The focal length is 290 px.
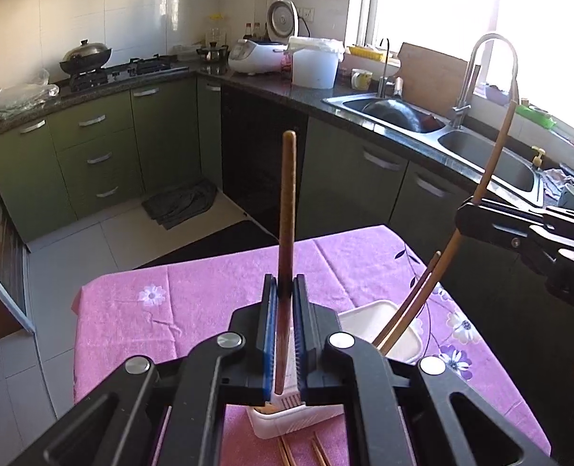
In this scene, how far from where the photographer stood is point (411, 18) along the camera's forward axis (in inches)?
41.75

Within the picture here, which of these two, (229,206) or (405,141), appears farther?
(229,206)

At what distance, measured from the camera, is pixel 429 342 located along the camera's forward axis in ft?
1.24

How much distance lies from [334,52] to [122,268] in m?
1.43

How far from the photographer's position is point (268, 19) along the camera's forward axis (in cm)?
128.6

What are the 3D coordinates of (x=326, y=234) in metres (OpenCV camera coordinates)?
(0.159, 0.007, 1.165)

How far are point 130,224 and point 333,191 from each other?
1222 mm

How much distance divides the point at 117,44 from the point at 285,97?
54.32 inches

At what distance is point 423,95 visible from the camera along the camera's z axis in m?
1.05

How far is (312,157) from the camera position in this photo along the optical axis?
1.04 metres

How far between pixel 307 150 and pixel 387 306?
2.885 ft

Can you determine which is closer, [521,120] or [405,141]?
[405,141]

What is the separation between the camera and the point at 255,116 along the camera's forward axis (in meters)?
1.19

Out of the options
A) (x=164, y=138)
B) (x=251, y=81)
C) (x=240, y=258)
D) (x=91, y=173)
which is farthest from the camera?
(x=164, y=138)

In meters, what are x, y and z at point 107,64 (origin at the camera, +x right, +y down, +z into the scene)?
(-1.189, -1.088, 1.412)

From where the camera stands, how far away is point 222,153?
60.64 inches

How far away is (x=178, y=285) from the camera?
0.43 m

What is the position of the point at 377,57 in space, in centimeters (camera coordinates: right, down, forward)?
(43.9, -82.7, 116.2)

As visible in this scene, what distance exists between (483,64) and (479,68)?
8.1 cm

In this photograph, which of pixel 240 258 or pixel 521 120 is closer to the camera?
pixel 240 258

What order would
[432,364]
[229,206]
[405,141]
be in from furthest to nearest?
1. [229,206]
2. [405,141]
3. [432,364]

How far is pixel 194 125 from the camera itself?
161.7 centimetres
